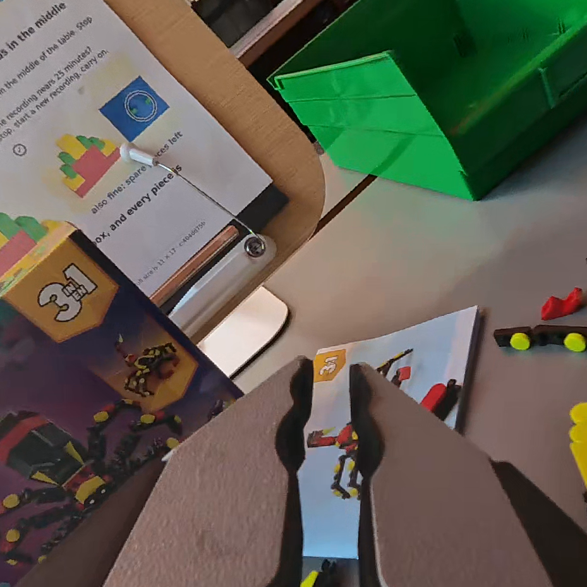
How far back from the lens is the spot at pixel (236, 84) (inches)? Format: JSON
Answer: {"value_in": 13.5}
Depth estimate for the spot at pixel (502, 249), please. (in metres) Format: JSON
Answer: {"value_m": 0.285}
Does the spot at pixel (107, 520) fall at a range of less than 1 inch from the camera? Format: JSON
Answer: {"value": false}
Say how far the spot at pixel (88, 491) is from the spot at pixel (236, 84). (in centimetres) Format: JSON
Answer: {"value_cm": 24.7}
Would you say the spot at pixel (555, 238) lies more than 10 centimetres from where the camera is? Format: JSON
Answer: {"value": true}
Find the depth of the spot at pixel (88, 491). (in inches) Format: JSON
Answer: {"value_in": 8.9}
